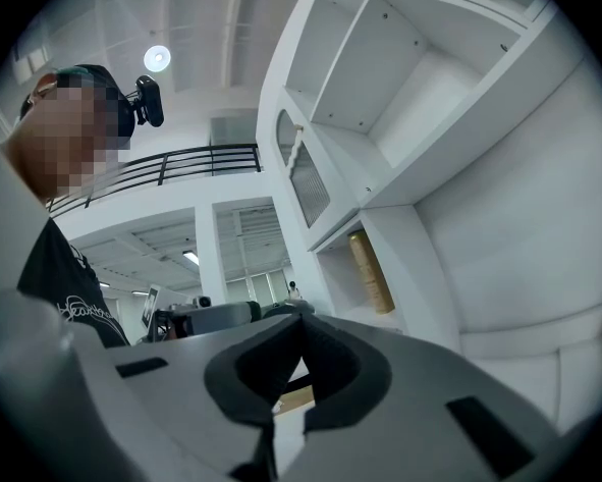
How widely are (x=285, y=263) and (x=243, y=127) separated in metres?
3.607

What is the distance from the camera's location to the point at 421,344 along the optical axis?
0.054 metres

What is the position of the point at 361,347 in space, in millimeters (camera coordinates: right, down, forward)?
(28, 50, 61)

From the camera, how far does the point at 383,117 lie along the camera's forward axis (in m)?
0.394

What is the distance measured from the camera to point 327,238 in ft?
1.488

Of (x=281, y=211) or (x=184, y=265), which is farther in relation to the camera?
(x=184, y=265)

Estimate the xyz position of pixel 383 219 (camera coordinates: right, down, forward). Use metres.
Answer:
(0.185, -0.048, 0.319)

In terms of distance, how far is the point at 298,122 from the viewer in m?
0.427

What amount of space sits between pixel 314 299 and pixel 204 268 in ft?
3.622

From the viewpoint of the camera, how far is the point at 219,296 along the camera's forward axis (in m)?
1.352

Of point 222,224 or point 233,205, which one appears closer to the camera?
point 233,205

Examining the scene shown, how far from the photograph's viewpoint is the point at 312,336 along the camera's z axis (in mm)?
90

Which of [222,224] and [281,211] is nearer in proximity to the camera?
[281,211]

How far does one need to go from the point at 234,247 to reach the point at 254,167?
171.3cm

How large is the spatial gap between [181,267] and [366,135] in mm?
4382

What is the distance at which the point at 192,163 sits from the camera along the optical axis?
2.028 m

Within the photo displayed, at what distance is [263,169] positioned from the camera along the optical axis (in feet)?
7.362

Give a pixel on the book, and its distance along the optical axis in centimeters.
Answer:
(371, 271), 36.3 centimeters
